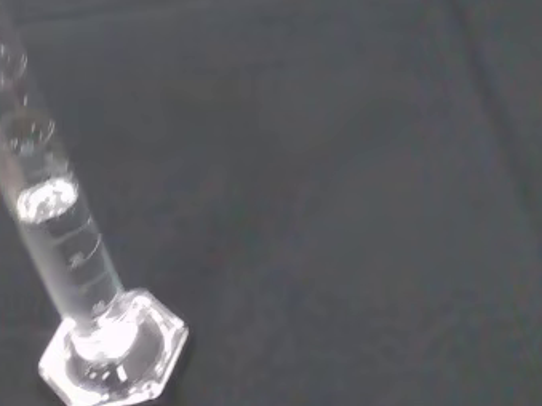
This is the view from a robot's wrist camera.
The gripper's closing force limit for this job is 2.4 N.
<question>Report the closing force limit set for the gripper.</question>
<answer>The gripper's closing force limit is 2.4 N.</answer>
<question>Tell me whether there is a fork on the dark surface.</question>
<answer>No, there is no fork in view.</answer>
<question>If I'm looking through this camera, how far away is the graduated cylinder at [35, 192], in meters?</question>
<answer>It's about 0.328 meters away.</answer>
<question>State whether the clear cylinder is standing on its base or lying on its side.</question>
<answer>Standing on its base</answer>
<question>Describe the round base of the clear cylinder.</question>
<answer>The base is hexagonal, not round.</answer>
